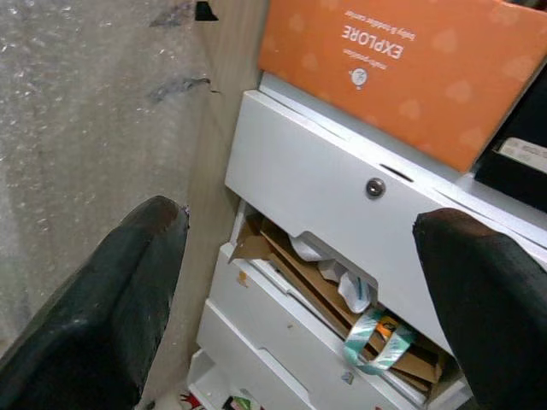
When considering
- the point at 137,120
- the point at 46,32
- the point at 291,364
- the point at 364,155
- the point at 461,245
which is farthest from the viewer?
the point at 291,364

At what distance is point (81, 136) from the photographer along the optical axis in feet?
0.942

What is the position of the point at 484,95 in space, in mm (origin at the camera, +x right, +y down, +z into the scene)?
(188, -98, 318)

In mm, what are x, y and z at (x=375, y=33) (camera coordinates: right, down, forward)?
(102, -173, 358)

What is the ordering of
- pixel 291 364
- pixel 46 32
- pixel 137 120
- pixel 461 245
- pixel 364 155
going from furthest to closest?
1. pixel 291 364
2. pixel 364 155
3. pixel 137 120
4. pixel 46 32
5. pixel 461 245

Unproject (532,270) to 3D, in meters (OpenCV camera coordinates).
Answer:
(0.046, 0.012, 0.064)

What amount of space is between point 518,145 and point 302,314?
1.270 ft

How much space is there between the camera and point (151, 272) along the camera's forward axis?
0.072 m

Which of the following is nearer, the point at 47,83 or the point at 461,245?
the point at 461,245

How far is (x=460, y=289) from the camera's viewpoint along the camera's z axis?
3.08 inches

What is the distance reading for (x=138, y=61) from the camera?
0.941ft

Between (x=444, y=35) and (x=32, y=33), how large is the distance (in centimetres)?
33.0

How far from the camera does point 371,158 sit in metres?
0.397

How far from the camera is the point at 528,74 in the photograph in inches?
11.61

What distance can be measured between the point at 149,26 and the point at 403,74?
0.242m

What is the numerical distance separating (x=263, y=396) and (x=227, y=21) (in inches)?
27.17

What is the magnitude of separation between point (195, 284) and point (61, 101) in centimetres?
47.0

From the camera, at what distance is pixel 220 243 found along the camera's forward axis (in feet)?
2.147

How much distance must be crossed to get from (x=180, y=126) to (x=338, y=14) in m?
0.207

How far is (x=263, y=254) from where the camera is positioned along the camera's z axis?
618 millimetres

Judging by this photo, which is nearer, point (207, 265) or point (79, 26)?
point (79, 26)

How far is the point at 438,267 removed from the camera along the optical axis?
8.9cm
